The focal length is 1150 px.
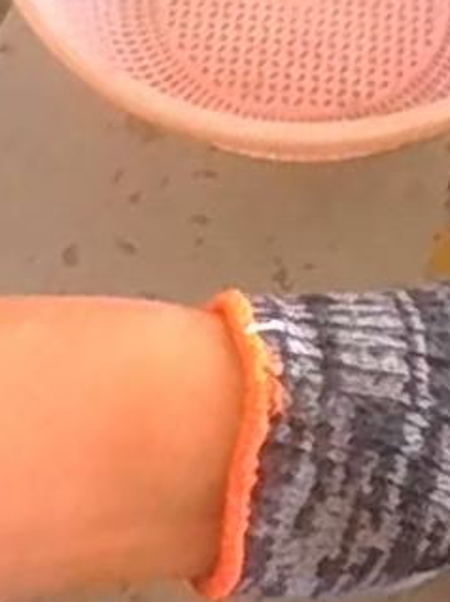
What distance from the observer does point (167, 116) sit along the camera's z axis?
692mm

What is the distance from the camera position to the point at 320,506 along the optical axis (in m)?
0.20

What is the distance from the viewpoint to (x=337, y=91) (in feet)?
2.73

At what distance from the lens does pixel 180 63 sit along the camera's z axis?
2.766 ft

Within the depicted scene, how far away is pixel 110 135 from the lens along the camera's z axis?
822 millimetres

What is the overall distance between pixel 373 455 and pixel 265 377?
2.2 cm

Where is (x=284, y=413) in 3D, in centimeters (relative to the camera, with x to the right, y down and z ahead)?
(1.0, 1.9, 19.1)

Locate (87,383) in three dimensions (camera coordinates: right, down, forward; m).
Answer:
(-0.023, 0.014, 0.197)

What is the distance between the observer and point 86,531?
0.678 feet

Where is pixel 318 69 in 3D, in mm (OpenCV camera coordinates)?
(70, -172, 847)

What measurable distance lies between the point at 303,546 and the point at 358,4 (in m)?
0.71

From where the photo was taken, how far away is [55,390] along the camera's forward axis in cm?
19.8

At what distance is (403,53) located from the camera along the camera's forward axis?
84.1 cm

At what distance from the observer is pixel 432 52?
0.84 m
